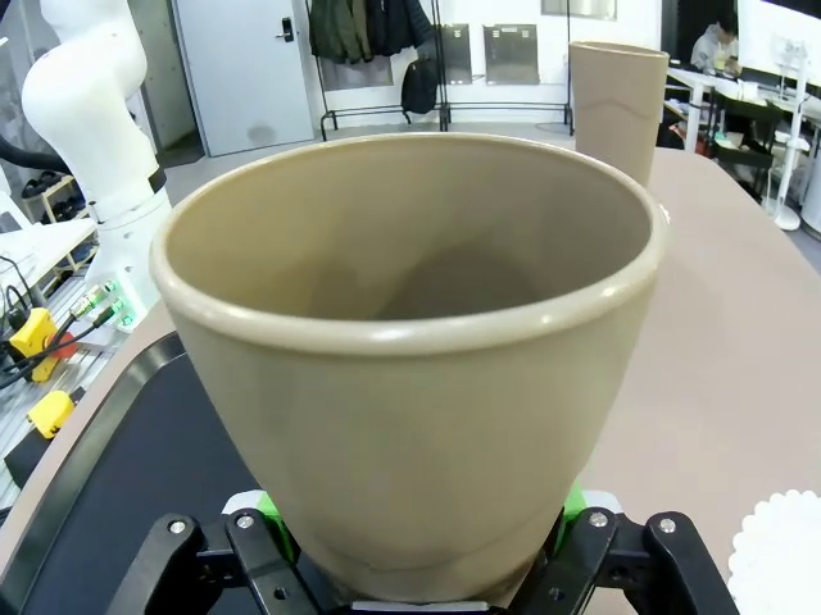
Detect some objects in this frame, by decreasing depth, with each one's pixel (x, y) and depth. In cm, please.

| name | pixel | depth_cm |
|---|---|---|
| clothes rack | [441, 108] | 348.3 |
| clothes rack | [566, 106] | 340.7 |
| white door | [243, 59] | 328.3 |
| black bag | [420, 83] | 321.2 |
| dark jacket | [394, 26] | 294.7 |
| white desk | [699, 85] | 196.3 |
| white desk | [36, 250] | 73.0 |
| black tray | [157, 445] | 23.7 |

